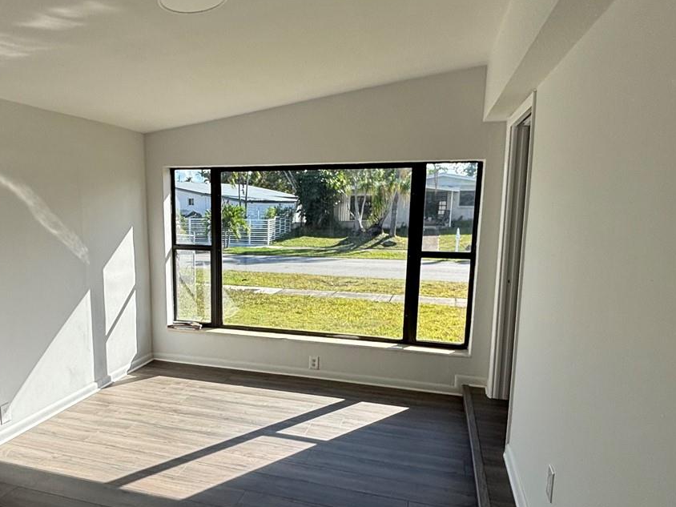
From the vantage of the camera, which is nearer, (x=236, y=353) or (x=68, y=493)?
(x=68, y=493)

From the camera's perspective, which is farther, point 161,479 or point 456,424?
point 456,424

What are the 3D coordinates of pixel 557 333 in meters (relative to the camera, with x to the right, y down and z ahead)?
(0.85, 0.33, 2.22)

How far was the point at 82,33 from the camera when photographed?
2347 millimetres

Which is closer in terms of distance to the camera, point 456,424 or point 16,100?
point 16,100

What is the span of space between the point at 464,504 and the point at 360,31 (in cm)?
264

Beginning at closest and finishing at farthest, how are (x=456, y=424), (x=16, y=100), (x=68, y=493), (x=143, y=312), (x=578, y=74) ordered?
(x=578, y=74) < (x=68, y=493) < (x=16, y=100) < (x=456, y=424) < (x=143, y=312)

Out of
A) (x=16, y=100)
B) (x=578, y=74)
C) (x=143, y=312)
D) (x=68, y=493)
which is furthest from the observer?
(x=143, y=312)

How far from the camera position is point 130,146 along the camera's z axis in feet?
15.4

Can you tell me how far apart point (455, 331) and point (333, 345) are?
1064 millimetres

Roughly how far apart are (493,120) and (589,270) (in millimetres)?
2641

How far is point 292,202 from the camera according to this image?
490cm

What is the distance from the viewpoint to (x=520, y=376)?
292 centimetres

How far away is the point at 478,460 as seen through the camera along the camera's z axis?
315 centimetres

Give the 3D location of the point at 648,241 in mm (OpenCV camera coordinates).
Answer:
(736, -20, 1409)

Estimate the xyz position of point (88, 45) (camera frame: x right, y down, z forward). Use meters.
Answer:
(-1.26, -1.03, 2.50)

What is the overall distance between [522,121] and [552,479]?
2.32m

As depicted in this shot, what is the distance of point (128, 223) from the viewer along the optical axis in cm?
467

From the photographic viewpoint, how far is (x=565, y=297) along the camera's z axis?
7.03ft

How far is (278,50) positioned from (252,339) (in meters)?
2.81

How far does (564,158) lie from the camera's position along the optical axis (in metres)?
2.34

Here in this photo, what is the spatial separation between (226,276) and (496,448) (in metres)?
2.99

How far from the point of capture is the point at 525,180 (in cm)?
403
